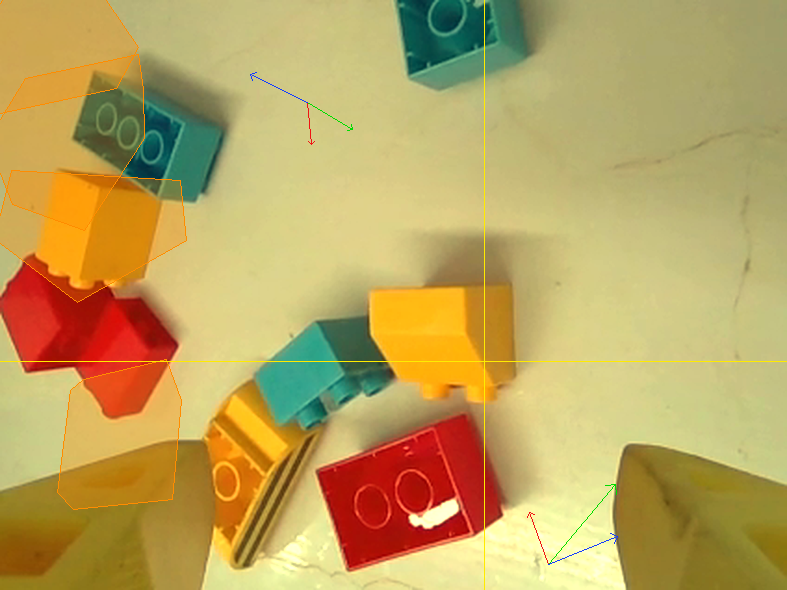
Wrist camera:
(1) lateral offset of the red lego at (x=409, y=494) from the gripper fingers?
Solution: 0.1 centimeters left
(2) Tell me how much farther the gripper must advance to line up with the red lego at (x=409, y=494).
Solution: Around 8.5 centimeters
